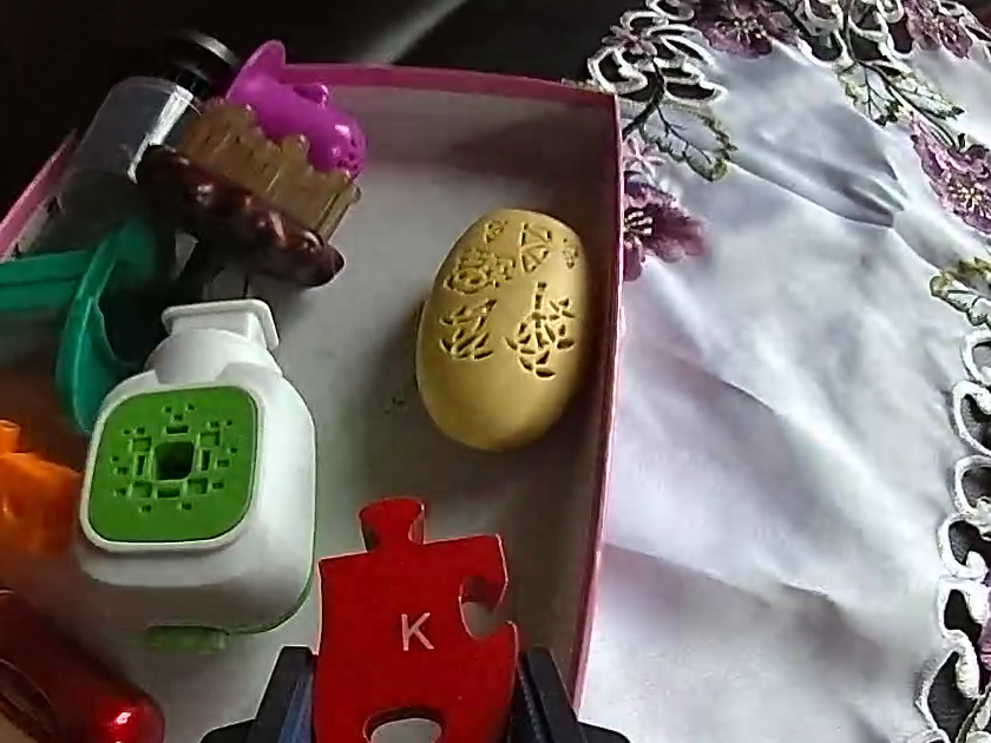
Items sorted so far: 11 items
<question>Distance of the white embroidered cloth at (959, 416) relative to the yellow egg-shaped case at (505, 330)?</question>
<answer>Roughly 0.163 m.</answer>
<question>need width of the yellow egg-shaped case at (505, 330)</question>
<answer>It's about 0.043 m across.</answer>
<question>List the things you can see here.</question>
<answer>There is a red puzzle piece, a white and green bottle-shaped object, a yellow oval object, a purple toy, a brown comb-like item, a green plastic piece, an orange object, a shiny red object, a clear container with a dark lid, a box and an embroidered cloth.</answer>
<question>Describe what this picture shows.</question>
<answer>A gripper holds a red puzzle-shaped piece over a shallow box of assorted colourful plastic objects, next to a white cloth with floral embroidery.</answer>
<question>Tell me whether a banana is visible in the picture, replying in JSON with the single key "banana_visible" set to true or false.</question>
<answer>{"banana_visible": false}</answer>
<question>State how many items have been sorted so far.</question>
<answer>11 items</answer>
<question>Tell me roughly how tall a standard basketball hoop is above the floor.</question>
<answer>A standard basketball hoop is about 3.05 metres (10 feet) above the floor.</answer>
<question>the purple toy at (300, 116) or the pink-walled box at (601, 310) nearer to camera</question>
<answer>The pink-walled box is the nearer one.</answer>
